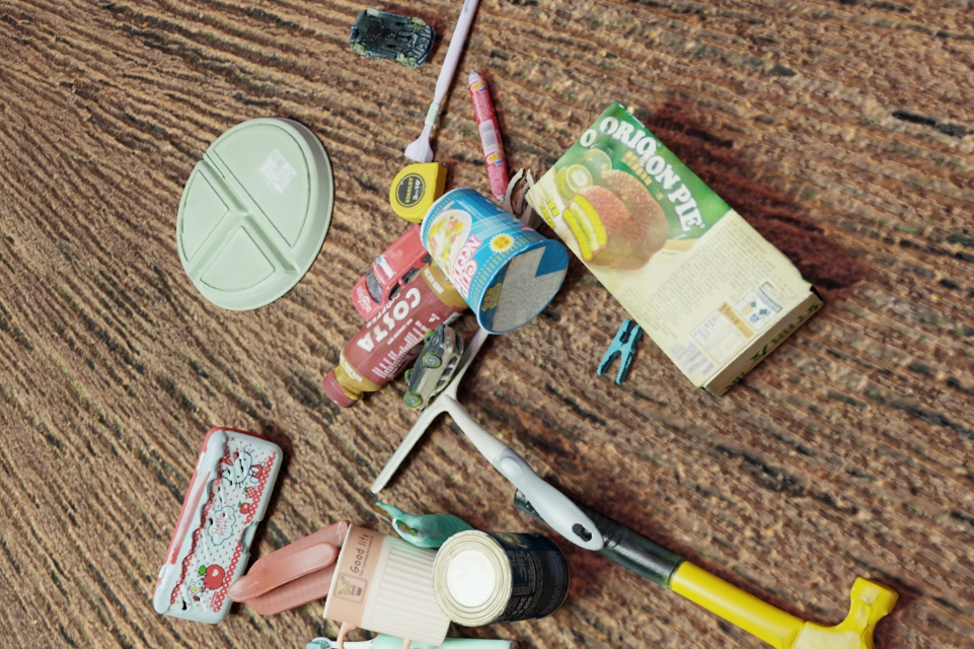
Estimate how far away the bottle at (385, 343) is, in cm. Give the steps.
Edges: (330, 398), (450, 282)
True size across the view ≈ 16.2 cm
Apparent size = sqrt((450 - 330)^2 + (398 - 282)^2) = 167 px
Focal length ≈ 930 px
Depth = focal length * true size / apparent size = 930 * 16.2 / 167 = 90.2 cm
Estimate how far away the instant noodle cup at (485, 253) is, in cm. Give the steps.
Edges: (423, 220), (552, 299)
True size across the view ≈ 13.4 cm
Apparent size = sqrt((552 - 423)^2 + (299 - 220)^2) = 151 px
Depth = focal length * true size / apparent size = 930 * 13.4 / 151 = 82.5 cm
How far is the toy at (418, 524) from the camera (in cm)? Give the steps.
Edges: (381, 514), (474, 529)
True size across the view ≈ 8.4 cm
Apparent size = sqrt((474 - 381)^2 + (529 - 514)^2) = 94 px
Depth = focal length * true size / apparent size = 930 * 8.4 / 94 = 83.1 cm
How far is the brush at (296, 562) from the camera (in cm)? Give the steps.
Edges: (228, 594), (345, 540)
True size across the view ≈ 12.6 cm
Apparent size = sqrt((345 - 228)^2 + (594 - 540)^2) = 129 px
Depth = focal length * true size / apparent size = 930 * 12.6 / 129 = 90.8 cm
